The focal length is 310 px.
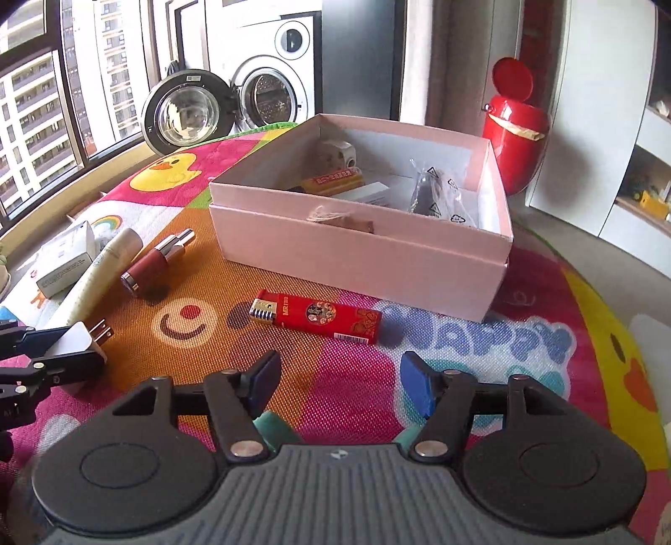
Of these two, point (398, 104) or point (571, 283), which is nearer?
point (571, 283)

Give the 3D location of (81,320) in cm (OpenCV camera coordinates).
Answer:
(-20.2, 3.0, 18.1)

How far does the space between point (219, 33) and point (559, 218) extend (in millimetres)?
2018

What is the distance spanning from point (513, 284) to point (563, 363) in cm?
7.6

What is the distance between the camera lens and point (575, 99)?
90.4 centimetres

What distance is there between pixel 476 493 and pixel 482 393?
4.5 centimetres

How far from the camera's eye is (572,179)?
1.141 meters

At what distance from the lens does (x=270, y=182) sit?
0.269 m

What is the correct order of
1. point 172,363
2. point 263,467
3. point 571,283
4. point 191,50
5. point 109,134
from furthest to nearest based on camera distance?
point 109,134 → point 191,50 → point 571,283 → point 172,363 → point 263,467

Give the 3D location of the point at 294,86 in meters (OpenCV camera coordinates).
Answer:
(-0.202, -0.859, 1.163)

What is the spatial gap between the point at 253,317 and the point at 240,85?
5.100ft

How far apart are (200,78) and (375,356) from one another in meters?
1.607

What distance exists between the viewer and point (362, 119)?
0.311 m

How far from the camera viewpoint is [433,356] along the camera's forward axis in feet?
0.582

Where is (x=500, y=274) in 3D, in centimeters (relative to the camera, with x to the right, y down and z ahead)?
(9.0, -0.5, 16.0)

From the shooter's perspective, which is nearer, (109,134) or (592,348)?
(592,348)

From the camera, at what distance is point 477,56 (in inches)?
35.95

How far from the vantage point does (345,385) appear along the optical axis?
0.166 metres

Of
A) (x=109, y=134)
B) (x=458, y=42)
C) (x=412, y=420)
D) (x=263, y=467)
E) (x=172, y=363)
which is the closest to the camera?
(x=263, y=467)

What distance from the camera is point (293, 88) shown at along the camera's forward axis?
1172 mm

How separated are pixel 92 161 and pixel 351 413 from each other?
2.235 metres

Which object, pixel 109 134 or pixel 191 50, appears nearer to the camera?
pixel 191 50

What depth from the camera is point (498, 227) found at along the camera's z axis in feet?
0.584
